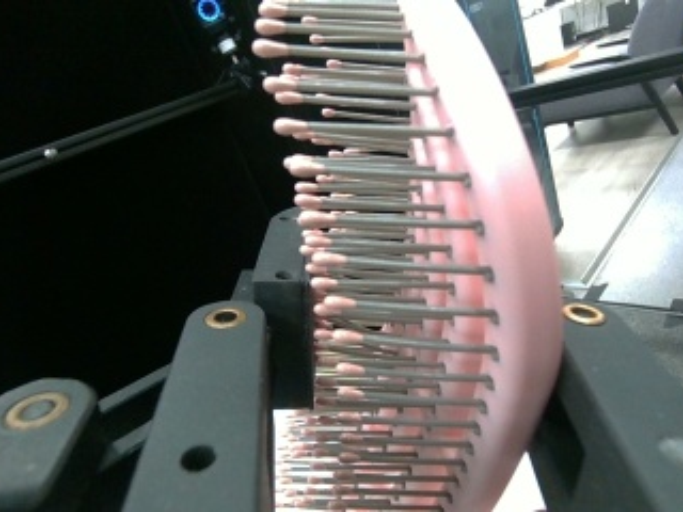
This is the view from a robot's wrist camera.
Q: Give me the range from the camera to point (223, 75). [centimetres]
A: roughly 120.7 centimetres
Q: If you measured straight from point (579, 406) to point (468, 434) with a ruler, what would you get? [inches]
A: roughly 0.8 inches
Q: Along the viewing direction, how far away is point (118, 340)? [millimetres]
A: roughly 1121 millimetres
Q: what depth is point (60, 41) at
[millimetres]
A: roughly 980 millimetres
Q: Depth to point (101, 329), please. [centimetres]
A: roughly 109.3 centimetres
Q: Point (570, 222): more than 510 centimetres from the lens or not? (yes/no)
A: no
